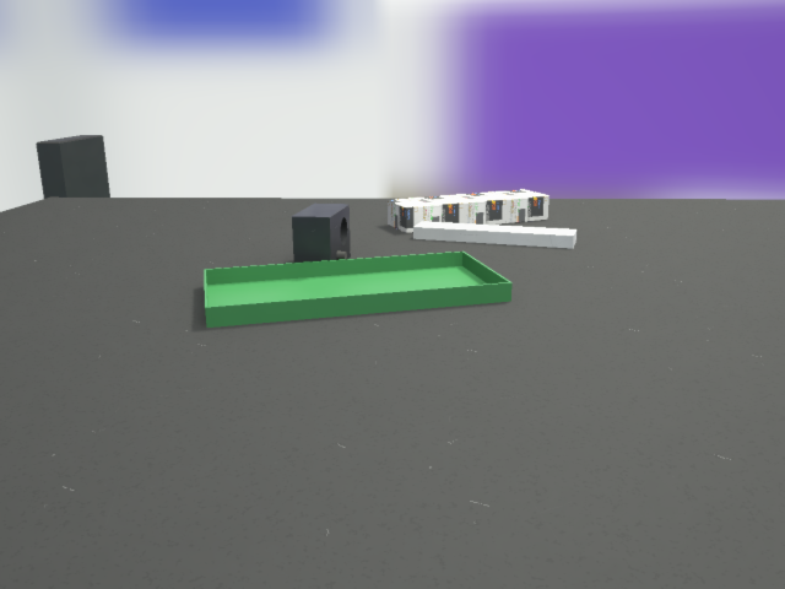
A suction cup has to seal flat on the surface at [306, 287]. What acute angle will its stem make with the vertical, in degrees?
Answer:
0
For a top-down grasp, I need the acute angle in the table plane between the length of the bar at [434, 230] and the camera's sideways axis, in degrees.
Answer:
19
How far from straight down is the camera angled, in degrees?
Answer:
74
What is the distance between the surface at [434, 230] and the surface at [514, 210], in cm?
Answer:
13.0
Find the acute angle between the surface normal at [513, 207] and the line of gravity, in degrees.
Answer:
90
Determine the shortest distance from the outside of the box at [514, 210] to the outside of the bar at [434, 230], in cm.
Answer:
0.5
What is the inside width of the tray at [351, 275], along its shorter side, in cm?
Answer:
10.5
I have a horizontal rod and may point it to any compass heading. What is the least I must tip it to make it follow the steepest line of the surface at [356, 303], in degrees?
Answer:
90
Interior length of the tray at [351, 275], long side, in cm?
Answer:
22.0
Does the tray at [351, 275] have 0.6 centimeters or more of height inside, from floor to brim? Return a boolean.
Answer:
true
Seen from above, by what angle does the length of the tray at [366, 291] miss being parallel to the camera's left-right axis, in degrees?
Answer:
14
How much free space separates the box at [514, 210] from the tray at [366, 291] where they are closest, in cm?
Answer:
15.7
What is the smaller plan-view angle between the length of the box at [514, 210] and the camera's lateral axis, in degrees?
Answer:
23
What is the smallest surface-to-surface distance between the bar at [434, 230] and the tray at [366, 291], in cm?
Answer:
10.2
